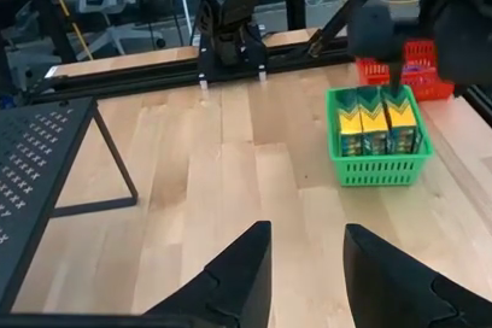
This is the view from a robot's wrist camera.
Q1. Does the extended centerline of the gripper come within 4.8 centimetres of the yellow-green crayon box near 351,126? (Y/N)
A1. N.

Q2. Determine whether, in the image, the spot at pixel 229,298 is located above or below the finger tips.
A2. Below.

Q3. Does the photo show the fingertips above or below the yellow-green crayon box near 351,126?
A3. Below.

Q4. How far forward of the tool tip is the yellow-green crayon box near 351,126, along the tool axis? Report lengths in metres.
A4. 0.360 metres forward.

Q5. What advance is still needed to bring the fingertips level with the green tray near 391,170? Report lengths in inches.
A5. Approximately 13.2 inches.

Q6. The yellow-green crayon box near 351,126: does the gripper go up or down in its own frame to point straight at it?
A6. Down.

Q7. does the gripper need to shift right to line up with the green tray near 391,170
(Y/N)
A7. Y.

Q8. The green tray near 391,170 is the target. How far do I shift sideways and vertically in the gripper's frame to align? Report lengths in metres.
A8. 0.135 metres right, 0.102 metres down.

